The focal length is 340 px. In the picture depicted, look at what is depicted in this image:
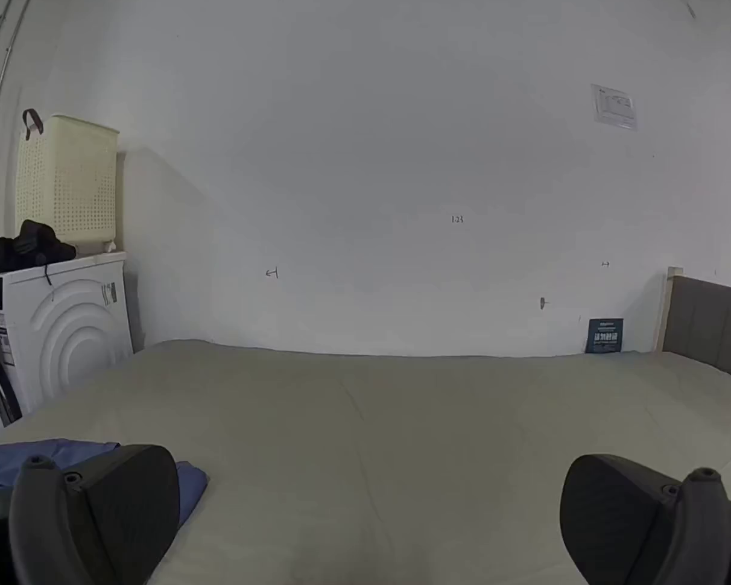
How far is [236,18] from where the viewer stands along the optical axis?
1.027 m

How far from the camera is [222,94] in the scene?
1089 mm

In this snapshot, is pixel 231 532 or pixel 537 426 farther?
pixel 537 426

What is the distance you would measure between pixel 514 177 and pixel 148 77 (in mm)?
1543

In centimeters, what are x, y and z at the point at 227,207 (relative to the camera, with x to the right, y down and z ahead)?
(-50.5, -31.1, 116.1)

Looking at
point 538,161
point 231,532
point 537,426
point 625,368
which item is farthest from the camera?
point 538,161

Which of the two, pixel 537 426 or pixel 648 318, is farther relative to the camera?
pixel 648 318

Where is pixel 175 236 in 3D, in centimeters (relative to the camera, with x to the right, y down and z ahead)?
(-74.1, -21.7, 119.4)

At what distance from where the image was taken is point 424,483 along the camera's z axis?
0.506 metres

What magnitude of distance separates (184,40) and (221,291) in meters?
1.088

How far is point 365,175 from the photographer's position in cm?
110.8

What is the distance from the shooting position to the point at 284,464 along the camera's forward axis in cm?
54.6

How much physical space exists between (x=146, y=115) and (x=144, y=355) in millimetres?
972

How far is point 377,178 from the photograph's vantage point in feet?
3.630

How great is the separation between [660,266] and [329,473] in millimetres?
1446

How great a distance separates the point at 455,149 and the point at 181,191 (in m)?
1.020

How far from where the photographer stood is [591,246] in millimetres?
1086

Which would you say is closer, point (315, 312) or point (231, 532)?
point (231, 532)

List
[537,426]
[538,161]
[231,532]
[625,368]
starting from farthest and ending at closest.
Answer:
1. [538,161]
2. [625,368]
3. [537,426]
4. [231,532]

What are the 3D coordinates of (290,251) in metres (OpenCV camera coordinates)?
(-0.262, -0.144, 1.170)

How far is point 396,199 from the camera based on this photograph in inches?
43.85

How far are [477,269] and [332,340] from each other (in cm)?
56.4

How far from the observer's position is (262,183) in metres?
1.137
